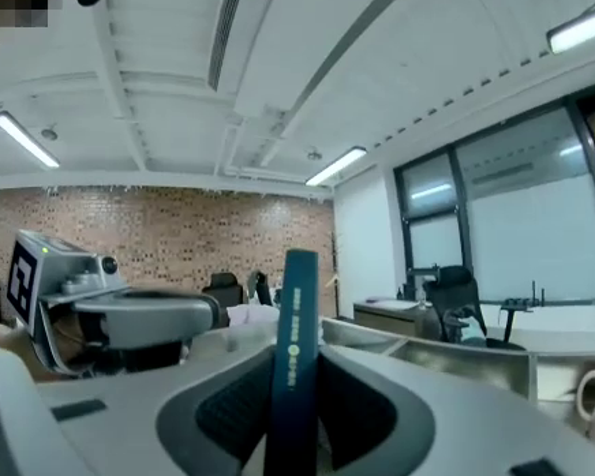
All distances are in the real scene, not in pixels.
As the crow flies, pixel <452, 176> to pixel <411, 77> is 146 cm.
Checking pixel <179, 274> against pixel <452, 176>, the farther from the camera turns out to be pixel <179, 274>.
Measured from the camera, pixel <411, 77> is 167 cm away.
Between pixel <487, 222> and pixel <335, 224>, the more distant from the lens is pixel <335, 224>.
